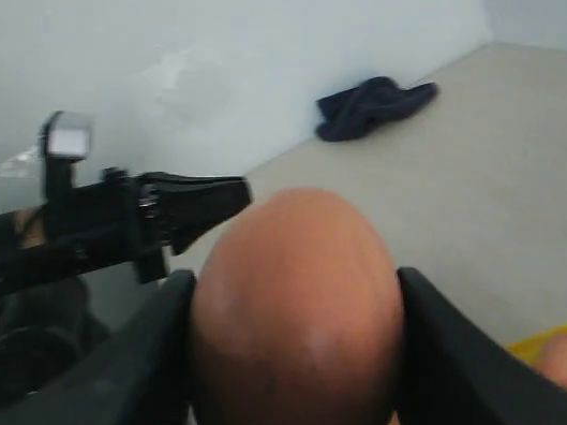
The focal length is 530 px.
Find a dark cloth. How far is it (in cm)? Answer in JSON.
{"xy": [374, 107], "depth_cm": 84.2}
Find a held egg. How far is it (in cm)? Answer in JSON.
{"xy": [297, 338], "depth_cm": 8.5}
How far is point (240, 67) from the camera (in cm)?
83.5
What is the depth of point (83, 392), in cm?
7.3
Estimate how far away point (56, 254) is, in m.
0.37
